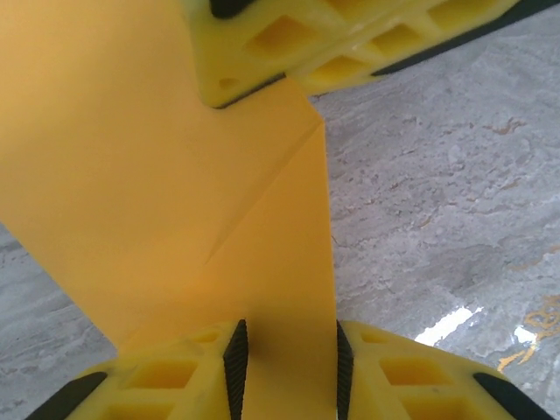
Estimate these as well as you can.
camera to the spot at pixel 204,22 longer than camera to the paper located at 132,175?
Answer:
No.
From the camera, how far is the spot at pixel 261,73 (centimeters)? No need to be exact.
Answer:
6 cm.
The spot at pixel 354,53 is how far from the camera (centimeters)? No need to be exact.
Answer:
6 cm.
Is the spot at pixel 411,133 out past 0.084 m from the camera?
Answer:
Yes.
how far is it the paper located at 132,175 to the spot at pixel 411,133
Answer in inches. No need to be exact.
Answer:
4 in.
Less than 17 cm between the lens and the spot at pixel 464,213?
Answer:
Yes.
